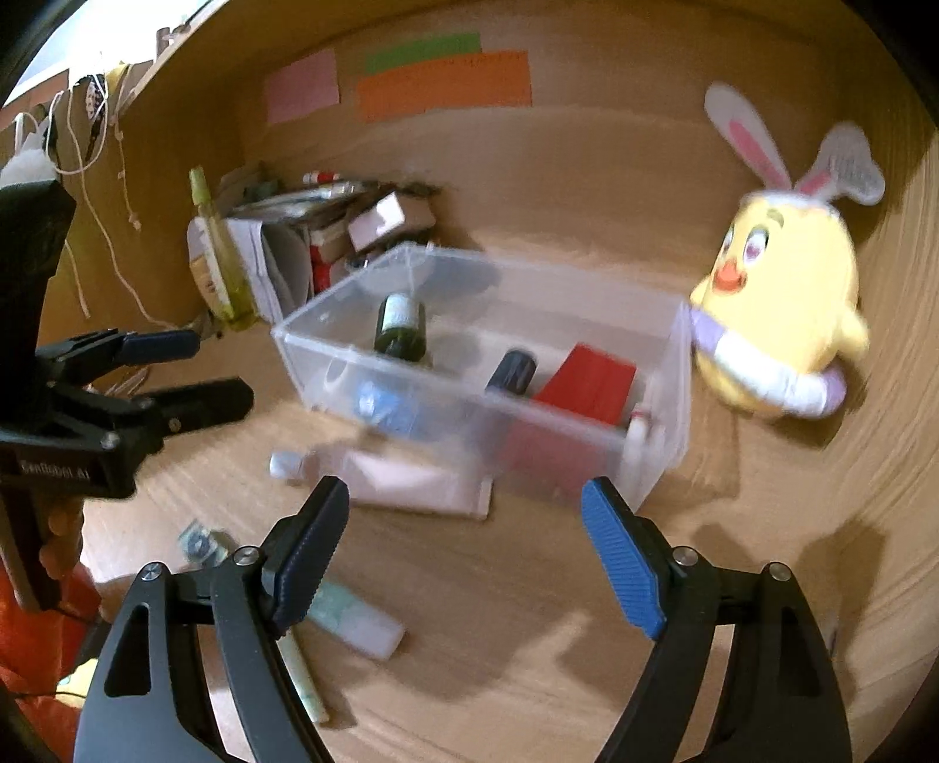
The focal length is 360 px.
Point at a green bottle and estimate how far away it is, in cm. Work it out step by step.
Location: (402, 321)
Edge pixels: (377, 321), (425, 331)
Apparent size = √((425 - 377)² + (331 - 321)²) = 49 px
Actual size ≈ 3.9 cm
Distance = focal length × actual size / apparent size = 360 × 3.9 / 49 = 28.7 cm
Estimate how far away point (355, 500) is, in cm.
20.8
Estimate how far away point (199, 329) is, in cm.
40.8
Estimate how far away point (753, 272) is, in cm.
17.6
